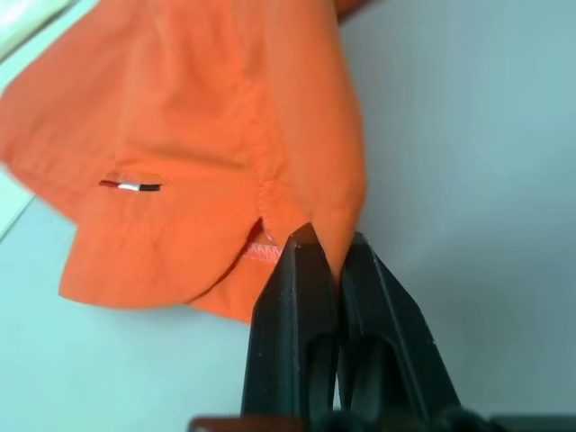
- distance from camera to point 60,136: 21.9 cm
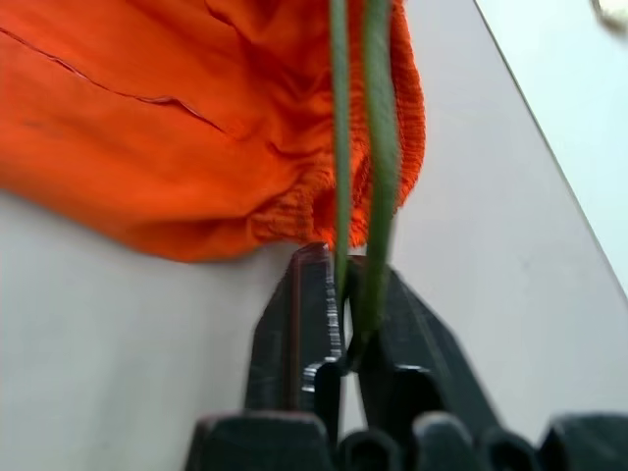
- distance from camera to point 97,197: 13.5 cm
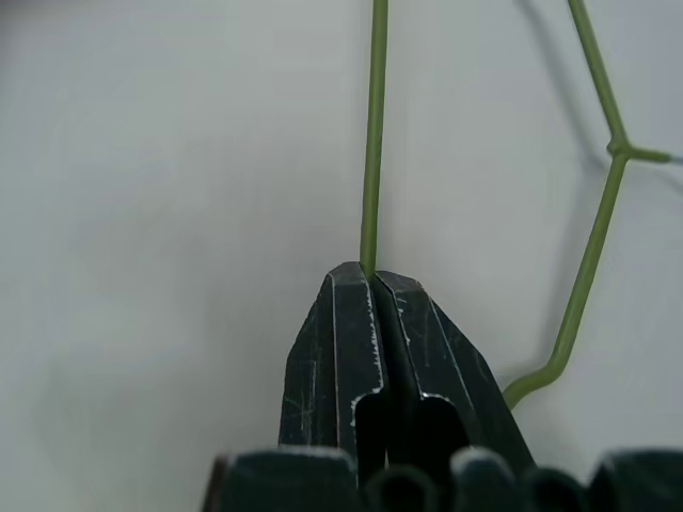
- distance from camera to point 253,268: 11.0 cm
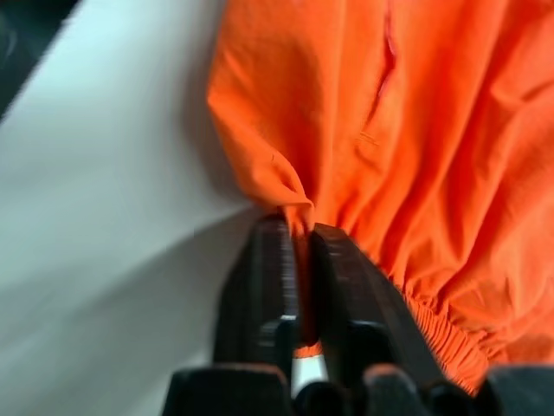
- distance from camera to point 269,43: 8.0 cm
